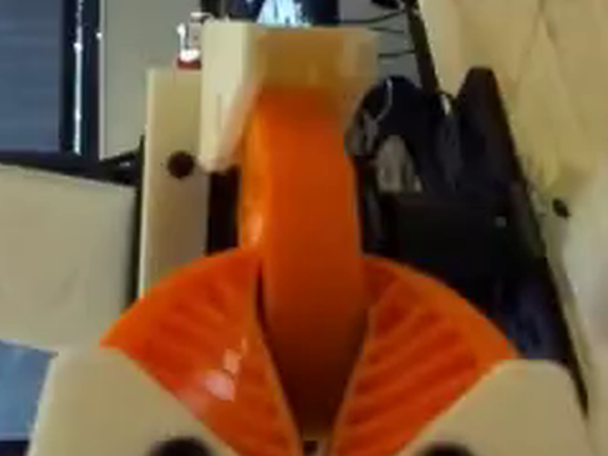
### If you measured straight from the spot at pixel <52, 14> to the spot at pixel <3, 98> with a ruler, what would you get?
About 28 centimetres apart.

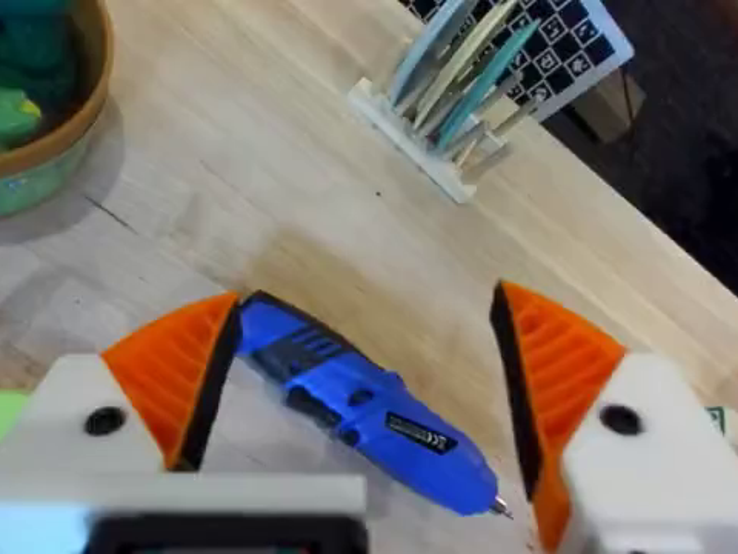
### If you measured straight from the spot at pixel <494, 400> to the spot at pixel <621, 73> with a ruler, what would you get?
About 197 centimetres apart.

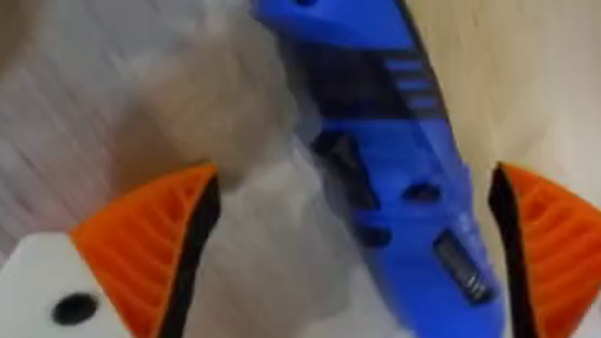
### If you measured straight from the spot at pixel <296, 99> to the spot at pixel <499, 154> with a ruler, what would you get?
About 12 centimetres apart.

